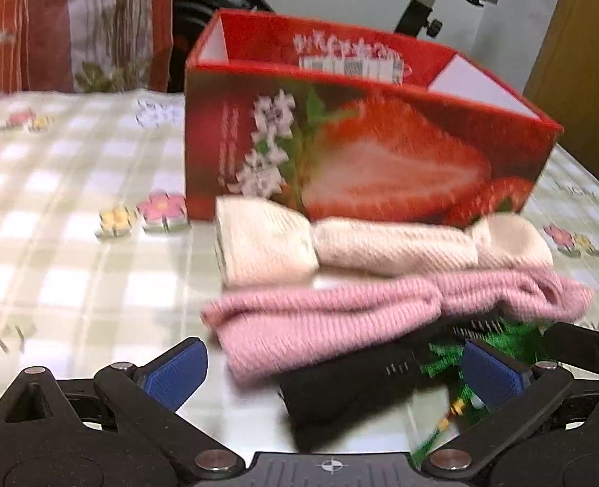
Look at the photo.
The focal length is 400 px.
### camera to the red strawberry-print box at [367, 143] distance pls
It's 279 mm away.

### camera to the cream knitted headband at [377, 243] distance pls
It's 274 mm away.

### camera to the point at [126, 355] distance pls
It's 217 mm away.

